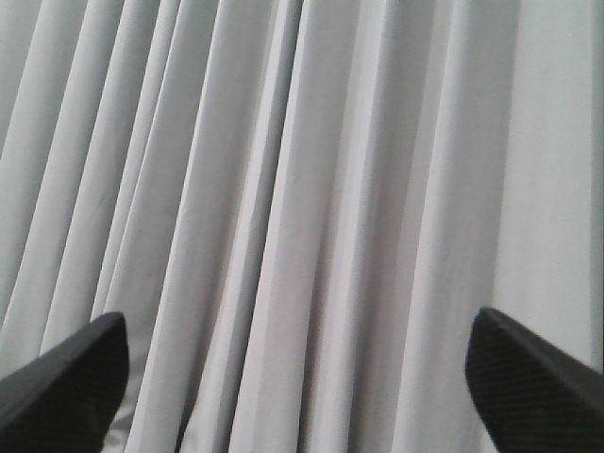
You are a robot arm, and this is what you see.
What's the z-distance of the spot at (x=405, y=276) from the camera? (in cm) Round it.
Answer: 65 cm.
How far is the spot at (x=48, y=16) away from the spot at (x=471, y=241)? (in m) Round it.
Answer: 0.89 m.
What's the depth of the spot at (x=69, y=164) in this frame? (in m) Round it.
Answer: 0.86 m.
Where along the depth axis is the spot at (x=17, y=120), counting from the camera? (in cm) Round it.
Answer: 90 cm.
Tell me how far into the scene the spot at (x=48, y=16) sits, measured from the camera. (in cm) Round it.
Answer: 92 cm.
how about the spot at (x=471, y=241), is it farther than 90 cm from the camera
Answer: No.
